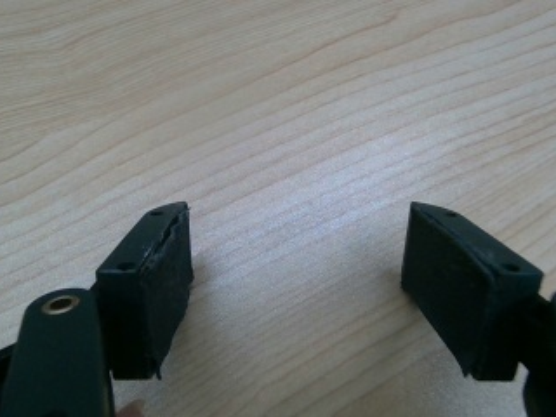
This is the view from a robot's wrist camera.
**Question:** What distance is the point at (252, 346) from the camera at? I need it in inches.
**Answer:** Around 4 inches.

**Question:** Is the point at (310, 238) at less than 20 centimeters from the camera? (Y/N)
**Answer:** Y.

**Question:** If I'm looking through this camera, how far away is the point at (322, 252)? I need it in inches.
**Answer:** Around 4 inches.

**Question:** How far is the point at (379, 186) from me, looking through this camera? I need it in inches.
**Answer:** Around 5 inches.

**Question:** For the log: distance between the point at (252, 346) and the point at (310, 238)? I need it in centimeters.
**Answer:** Around 4 centimeters.

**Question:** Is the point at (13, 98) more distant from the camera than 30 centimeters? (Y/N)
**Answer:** N.

